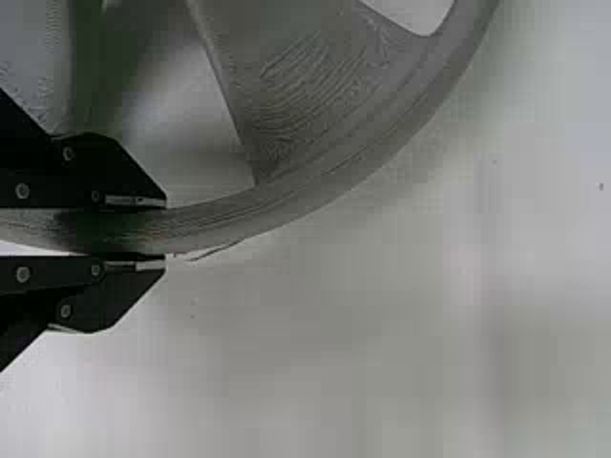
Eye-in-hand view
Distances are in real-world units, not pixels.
Point 262,292 and point 111,63 sit about 121 mm from each other.
In this image, the depth of point 249,336 is roughly 182 mm.
The real-world distance between point 596,96 and point 535,65 is approximately 34 mm.
